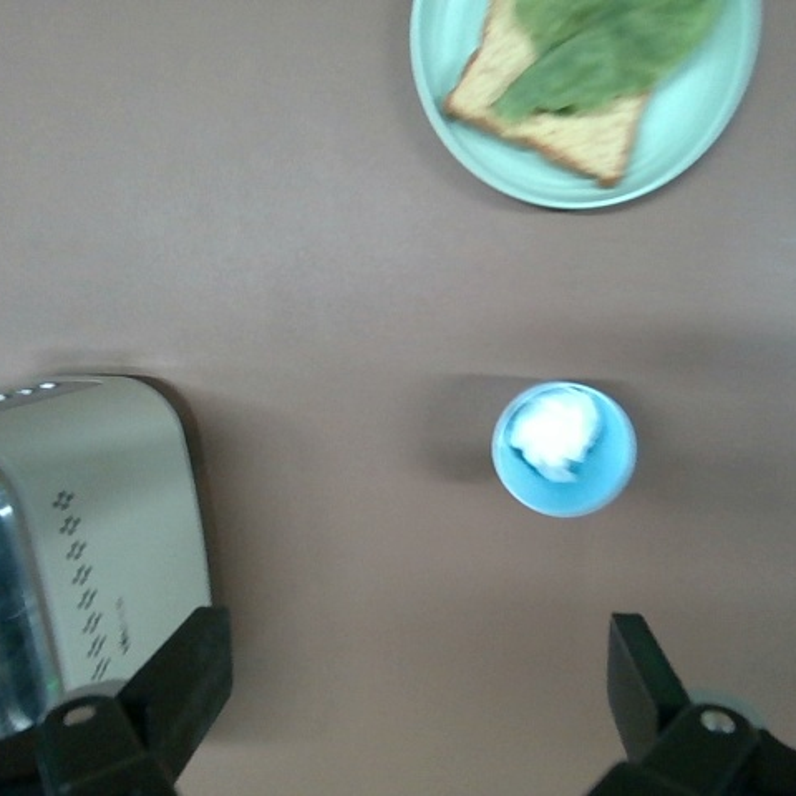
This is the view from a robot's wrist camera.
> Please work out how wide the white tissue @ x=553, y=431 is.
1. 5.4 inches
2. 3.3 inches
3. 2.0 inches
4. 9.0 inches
3.
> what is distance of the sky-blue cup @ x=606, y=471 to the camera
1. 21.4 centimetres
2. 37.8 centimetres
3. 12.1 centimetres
2.
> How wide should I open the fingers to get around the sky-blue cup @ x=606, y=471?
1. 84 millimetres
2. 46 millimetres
1.
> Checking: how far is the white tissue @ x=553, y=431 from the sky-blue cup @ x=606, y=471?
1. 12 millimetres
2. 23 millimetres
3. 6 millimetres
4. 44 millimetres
4.
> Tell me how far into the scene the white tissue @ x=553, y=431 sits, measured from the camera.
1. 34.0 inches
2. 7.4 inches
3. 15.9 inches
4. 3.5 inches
3.
